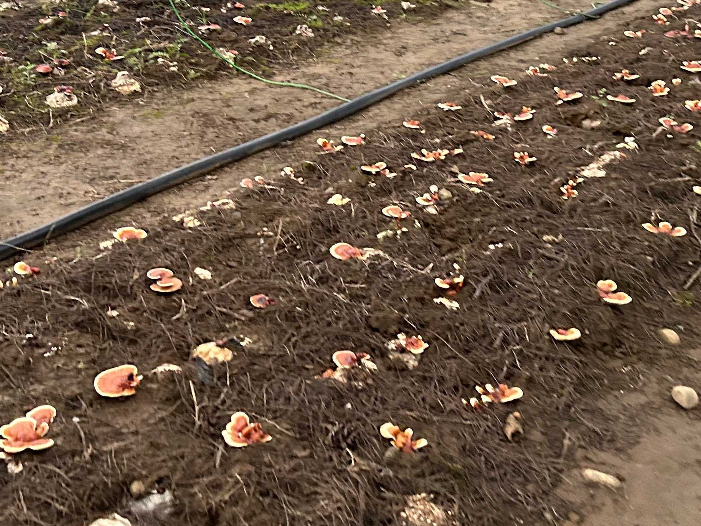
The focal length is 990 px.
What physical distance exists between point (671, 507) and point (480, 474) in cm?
57

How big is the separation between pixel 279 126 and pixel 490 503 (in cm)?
314

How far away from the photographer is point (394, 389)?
134 inches

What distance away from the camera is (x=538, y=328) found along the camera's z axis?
3.76 m

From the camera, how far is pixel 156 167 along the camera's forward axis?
5.09m

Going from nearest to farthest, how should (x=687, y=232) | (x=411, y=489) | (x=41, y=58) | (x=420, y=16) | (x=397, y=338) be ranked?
(x=411, y=489), (x=397, y=338), (x=687, y=232), (x=41, y=58), (x=420, y=16)

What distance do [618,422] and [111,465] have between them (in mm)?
1662

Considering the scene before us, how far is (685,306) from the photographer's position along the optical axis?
409 cm

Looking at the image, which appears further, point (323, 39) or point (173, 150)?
point (323, 39)

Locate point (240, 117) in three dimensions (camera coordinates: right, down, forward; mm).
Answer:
(-648, -857, 5743)

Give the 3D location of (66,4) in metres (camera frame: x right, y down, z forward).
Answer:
(-2.06, -1.87, 6.93)

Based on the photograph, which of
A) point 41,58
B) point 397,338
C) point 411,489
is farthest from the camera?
point 41,58

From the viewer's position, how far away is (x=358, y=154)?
5.19 meters

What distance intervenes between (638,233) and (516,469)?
5.43 feet

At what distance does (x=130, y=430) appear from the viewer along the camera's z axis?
3.19m

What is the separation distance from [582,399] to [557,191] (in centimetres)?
146

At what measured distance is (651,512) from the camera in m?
3.09

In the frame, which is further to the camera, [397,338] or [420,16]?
[420,16]

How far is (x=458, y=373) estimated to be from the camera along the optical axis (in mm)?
3512

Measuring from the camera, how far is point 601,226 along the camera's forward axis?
4423 mm

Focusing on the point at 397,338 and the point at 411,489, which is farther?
the point at 397,338

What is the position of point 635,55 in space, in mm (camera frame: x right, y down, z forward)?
(1968, -1439, 6785)

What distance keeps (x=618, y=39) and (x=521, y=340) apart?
4.23 m
